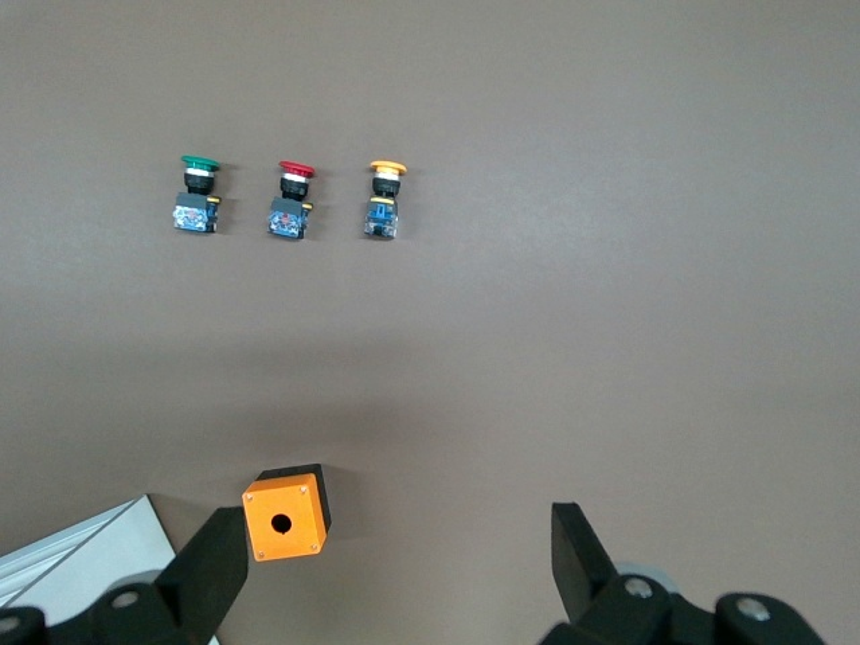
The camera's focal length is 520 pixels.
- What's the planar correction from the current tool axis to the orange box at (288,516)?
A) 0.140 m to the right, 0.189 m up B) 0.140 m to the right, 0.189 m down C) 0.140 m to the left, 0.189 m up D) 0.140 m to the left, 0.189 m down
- D
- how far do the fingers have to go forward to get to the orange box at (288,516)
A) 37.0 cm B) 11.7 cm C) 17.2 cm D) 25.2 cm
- A
